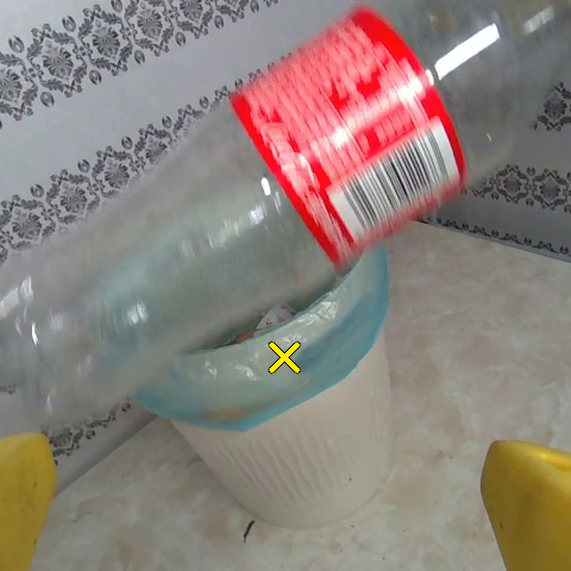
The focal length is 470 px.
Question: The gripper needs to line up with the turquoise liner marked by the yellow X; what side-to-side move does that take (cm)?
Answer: 1.2 centimetres to the right.

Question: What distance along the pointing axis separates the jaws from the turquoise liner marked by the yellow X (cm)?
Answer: 20.1 centimetres.

